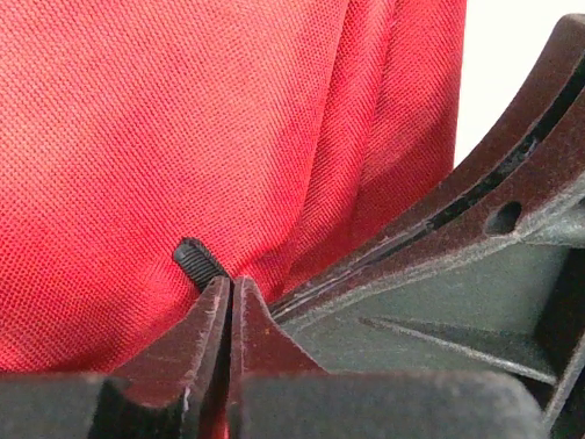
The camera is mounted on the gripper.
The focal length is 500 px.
1. quick q: the point at 550,402 under 5 centimetres from the cam? True or false?
false
2. Pick the farther one: the point at 206,242 or the point at 95,213.
the point at 206,242
3. Where along the depth axis is the point at 341,193, counting from the camera? A rough figure will do. Say it as you would aloud.
seventeen centimetres
4. At what distance from the camera does the point at 118,339 appear? A rough figure will do. Say it as you would aloud.
thirteen centimetres
